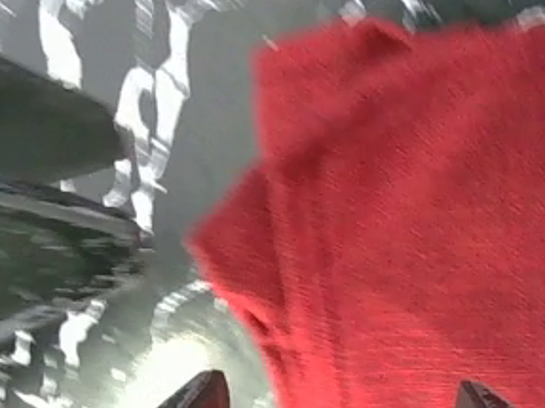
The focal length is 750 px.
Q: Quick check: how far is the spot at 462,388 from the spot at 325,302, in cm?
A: Around 5.6 centimetres.
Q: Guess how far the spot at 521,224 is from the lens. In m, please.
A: Around 0.162 metres.
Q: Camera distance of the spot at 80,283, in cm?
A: The camera is 13.2 centimetres from the spot at 80,283.
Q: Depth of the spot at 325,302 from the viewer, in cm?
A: It's roughly 18.3 centimetres from the lens.
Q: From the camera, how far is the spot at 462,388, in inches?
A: 5.2 inches or so.
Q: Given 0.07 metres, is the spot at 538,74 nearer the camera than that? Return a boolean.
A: false
